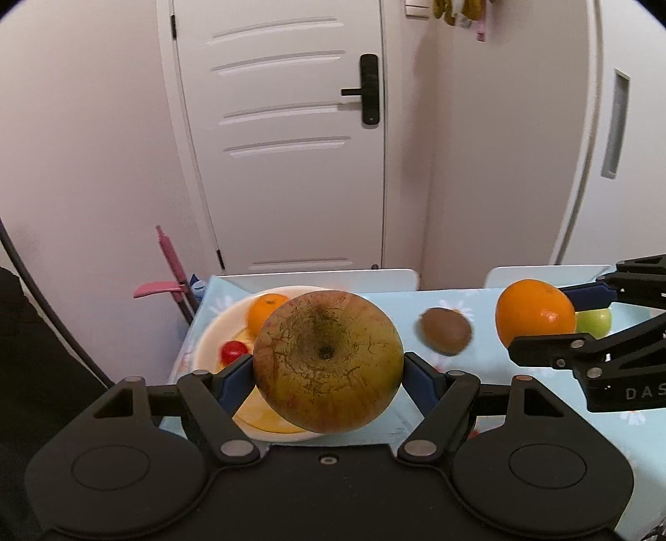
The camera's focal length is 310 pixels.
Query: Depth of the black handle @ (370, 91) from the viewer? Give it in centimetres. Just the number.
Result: 94.0
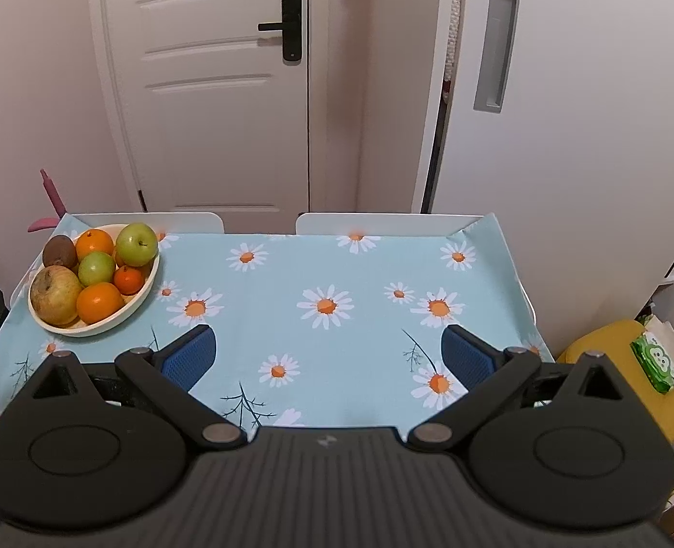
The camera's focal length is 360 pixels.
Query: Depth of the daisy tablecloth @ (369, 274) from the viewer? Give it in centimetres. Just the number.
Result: 45.4
